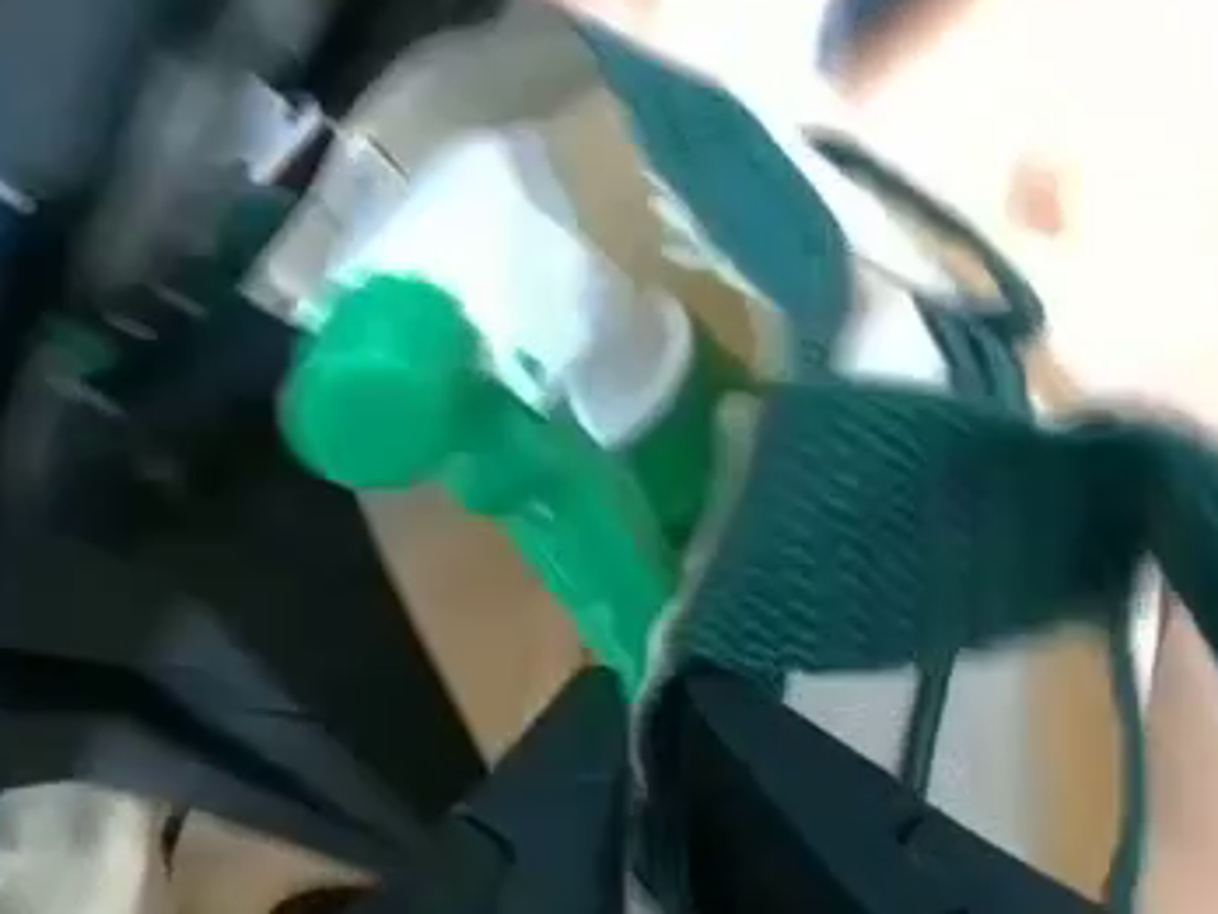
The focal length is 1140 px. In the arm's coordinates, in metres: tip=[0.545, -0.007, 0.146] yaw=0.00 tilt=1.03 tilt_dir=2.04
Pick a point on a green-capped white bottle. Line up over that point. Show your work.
Green-capped white bottle: at (449, 390)
Spot straight below the gripper: (1048, 911)
Gap right in the image ≈ 0.004 m
Gap up in the image ≈ 0.017 m
Image right, in the arm's axes = (cos(yaw), sin(yaw)) = (cos(0.00), sin(0.00)) = (1.000, 0.000)
Image up, in the arm's axes = (-sin(yaw), cos(yaw)) = (0.000, 1.000)
Move = gap right × image right + gap up × image up = 0.004 × (1.000, 0.000) + 0.017 × (0.000, 1.000) = (0.004, 0.017) m
New position = tip + move = (0.545, -0.007) + (0.004, 0.017) = (0.549, 0.010) m
Length of the move = √(0.004² + 0.017²) = 0.017 m
Lined up before moving (within 0.02 m)? 0.017 < 0.02, so yes
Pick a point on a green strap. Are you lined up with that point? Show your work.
Green strap: at (981, 513)
Spot straight below the gripper: (1048, 911)
Gap right in the image ≈ 0.033 m (measured in the arm's xy plane; from this camera angle, the point appears left of the landing spot)
Gap up in the image ≈ 0.015 m
Image right, in the arm's axes = (cos(yaw), sin(yaw)) = (cos(0.00), sin(0.00)) = (1.000, 0.000)
Image up, in the arm's axes = (-sin(yaw), cos(yaw)) = (0.000, 1.000)
Move = gap right × image right + gap up × image up = 0.033 × (1.000, 0.000) + 0.015 × (0.000, 1.000) = (0.033, 0.015) m
New position = tip + move = (0.545, -0.007) + (0.033, 0.015) = (0.578, 0.008) m
Length of the move = √(0.033² + 0.015²) = 0.036 m
Lined up (within 0.02 m)? 0.036 ≥ 0.02, so no
